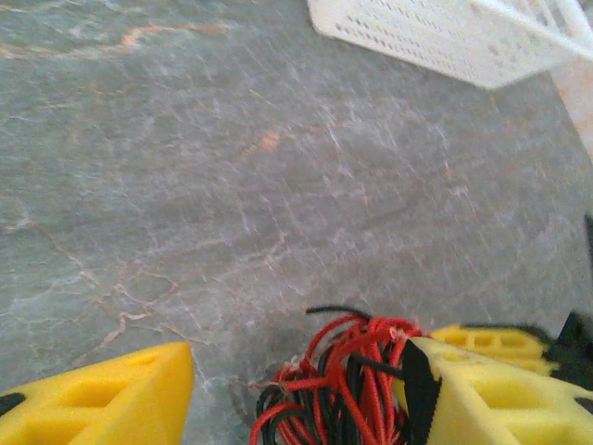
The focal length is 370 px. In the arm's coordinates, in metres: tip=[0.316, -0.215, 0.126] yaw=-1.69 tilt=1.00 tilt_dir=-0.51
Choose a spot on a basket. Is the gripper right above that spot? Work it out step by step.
Basket: pixel (488, 44)
Where the gripper would land: (185, 375)
Gap right in the picture ≈ 0.235 m
Gap up in the picture ≈ 0.296 m
Picture right, in the arm's axes = (cos(yaw), sin(yaw)) = (cos(-1.69), sin(-1.69)) = (-0.119, -0.993)
Picture up, in the arm's axes = (-sin(yaw), cos(yaw)) = (0.993, -0.119)
Move = gap right · picture right + gap up · picture up = 0.235 · (-0.119, -0.993) + 0.296 · (0.993, -0.119) = (0.266, -0.269) m
Goal = tip + move = (0.316, -0.215) + (0.266, -0.269) = (0.582, -0.484) m
Distance to move = √(0.266² + (-0.269)²) = 0.378 m
Lined up (within 0.02 m)? 0.378 ≥ 0.02, so no
